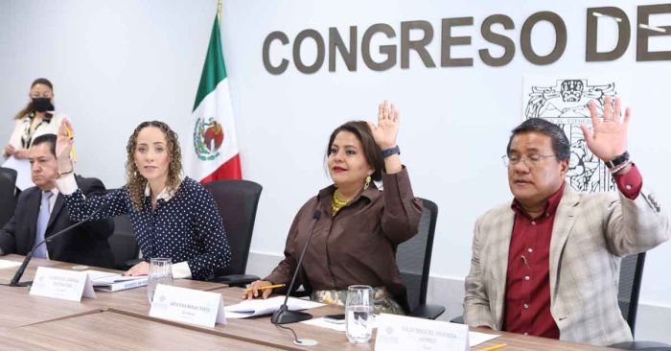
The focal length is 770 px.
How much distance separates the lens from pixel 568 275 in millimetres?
2254

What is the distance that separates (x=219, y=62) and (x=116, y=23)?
124cm

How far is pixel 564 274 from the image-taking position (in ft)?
7.44

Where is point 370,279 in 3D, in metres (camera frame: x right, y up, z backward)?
(0.12, -0.36, -2.65)

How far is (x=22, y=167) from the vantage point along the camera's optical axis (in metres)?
5.78

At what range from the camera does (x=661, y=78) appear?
378 cm

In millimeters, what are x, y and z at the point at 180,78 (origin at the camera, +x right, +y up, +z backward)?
(-1127, 708, -5609)

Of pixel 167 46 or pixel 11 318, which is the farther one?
pixel 167 46

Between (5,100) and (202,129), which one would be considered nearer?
(202,129)

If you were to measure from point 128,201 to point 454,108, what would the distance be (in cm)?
201

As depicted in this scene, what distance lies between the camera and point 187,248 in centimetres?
304

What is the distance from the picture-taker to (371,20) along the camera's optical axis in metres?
4.62

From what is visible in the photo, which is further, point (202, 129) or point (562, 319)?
point (202, 129)

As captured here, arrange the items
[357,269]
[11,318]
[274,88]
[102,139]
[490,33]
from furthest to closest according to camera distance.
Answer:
[102,139], [274,88], [490,33], [357,269], [11,318]

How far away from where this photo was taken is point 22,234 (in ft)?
11.8

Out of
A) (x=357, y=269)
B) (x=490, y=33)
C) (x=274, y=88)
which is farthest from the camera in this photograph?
(x=274, y=88)

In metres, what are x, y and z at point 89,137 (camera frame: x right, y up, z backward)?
(-1.98, 0.30, -6.20)

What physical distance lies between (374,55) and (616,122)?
8.57ft

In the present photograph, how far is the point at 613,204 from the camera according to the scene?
224cm

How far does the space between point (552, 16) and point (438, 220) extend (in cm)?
129

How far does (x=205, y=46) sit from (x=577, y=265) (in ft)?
12.4

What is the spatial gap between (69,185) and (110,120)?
9.76ft

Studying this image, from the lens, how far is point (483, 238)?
249cm
